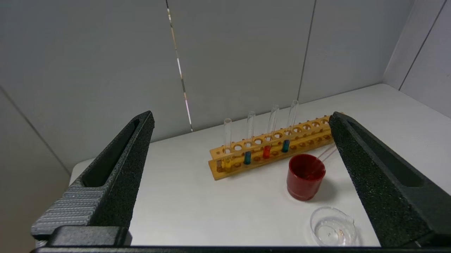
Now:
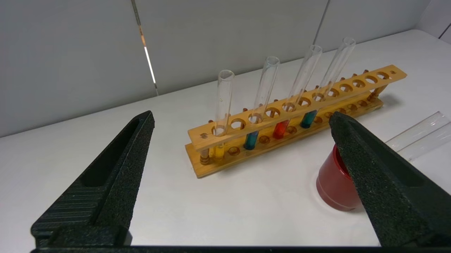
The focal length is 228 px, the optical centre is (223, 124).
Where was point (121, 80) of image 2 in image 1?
[170, 121]
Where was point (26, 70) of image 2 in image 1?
[123, 116]
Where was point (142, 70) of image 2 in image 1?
[183, 115]
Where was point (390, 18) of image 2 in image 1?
[356, 76]
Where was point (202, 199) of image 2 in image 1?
[216, 192]
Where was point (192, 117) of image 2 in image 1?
[213, 145]
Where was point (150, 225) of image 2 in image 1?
[187, 204]
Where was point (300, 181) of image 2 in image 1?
[277, 184]
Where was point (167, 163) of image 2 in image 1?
[197, 172]
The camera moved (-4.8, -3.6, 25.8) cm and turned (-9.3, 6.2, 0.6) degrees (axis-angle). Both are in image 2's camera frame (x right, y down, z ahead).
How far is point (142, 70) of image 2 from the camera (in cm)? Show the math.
Same point in image 1: (183, 115)
Lens distortion: small
With the camera's turn undone = (183, 115) rotated by (9.3, -6.2, -0.6) degrees = (156, 77)
Parallax in x = 156 - 142 = 14 px
Pixels from centre = 156 - 223 = -67 px
Depth = (focal length * move right - pixels from centre * move ahead) / parallax = (228 * (-4.8) - (-67) * 25.8) / 14 = (-1094.4 - (-1728.6)) / 14 = 634.2 / 14 = 45.3 cm
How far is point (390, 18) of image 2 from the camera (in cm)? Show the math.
Same point in image 1: (356, 76)
Lens distortion: small
With the camera's turn undone = (356, 76) rotated by (9.3, -6.2, -0.6) degrees = (329, 38)
Parallax in x = 329 - 390 = -61 px
Pixels from centre = 329 - 223 = 106 px
Depth = (focal length * move right - pixels from centre * move ahead) / parallax = (228 * (-4.8) - 106 * 25.8) / (-61) = (-1094.4 - 2734.8) / (-61) = -3829.2 / (-61) = 62.8 cm
